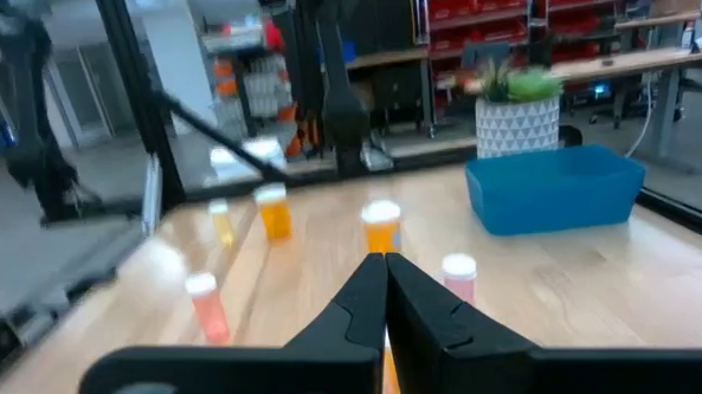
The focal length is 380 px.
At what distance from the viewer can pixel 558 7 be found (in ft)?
11.840

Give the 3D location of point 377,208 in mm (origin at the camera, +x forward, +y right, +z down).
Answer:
(435, 29, 14)

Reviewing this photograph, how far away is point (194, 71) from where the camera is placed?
14.094 feet

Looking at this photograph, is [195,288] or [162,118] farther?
[162,118]

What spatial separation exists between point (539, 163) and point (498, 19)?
3.741 m

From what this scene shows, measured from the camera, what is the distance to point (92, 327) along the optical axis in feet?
1.354

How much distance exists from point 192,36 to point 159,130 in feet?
13.516

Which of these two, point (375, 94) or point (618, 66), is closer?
point (618, 66)

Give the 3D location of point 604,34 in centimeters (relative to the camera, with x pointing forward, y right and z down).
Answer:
(344.6, 225.9, -144.6)

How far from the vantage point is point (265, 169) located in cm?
74.4

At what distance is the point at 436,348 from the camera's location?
2.40 inches

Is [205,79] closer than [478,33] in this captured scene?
No

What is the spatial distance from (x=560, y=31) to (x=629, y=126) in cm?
108.9

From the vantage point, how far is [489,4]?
12.006ft

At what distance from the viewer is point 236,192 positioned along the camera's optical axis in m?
0.760

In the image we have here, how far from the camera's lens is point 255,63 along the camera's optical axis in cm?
288.5

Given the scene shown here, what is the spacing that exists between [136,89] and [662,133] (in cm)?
325.6

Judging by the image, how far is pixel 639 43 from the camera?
11.181ft

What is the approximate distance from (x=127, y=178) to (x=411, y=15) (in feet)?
9.959

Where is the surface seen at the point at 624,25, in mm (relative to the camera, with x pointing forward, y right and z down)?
(3308, 2339, -1468)

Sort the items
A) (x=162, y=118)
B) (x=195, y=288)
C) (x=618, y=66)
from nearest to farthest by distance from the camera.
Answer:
(x=195, y=288), (x=162, y=118), (x=618, y=66)

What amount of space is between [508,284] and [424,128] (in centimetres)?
365.4

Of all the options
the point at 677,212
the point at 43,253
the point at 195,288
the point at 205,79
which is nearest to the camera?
the point at 195,288
